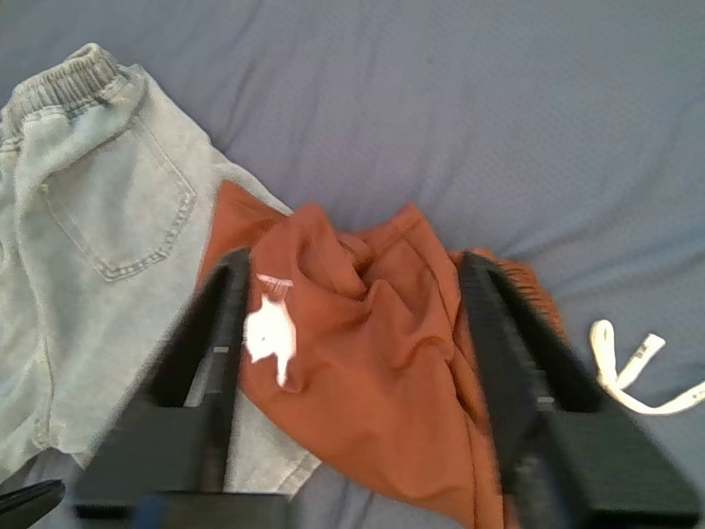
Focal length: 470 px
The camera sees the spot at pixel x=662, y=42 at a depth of 47.4cm.
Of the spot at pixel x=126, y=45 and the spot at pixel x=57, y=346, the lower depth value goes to the spot at pixel x=57, y=346.
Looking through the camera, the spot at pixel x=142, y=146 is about 48.8cm away.
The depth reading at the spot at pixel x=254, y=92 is 51.9cm.
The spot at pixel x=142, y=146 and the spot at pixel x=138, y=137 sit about 1.1cm from each other.
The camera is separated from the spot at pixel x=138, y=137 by 48.9cm.
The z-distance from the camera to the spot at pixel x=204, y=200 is 47.9cm.
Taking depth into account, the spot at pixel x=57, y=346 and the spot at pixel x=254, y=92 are 33.2cm apart.
